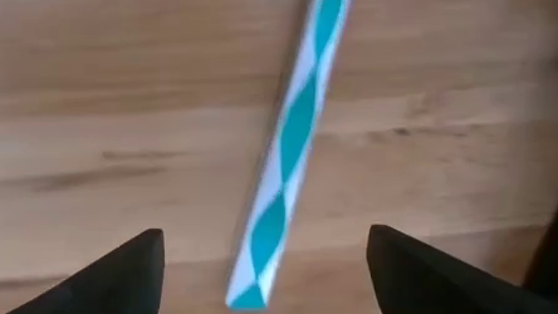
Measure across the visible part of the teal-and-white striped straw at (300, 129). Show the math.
Actual span ≈ 1.1 cm
Edge pixels: (276, 122), (314, 133)
Span in pixels = sqrt((314 - 276)^2 + (133 - 122)^2) = 40 px
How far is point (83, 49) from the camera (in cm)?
9.7
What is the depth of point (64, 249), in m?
0.125
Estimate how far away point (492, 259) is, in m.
0.148
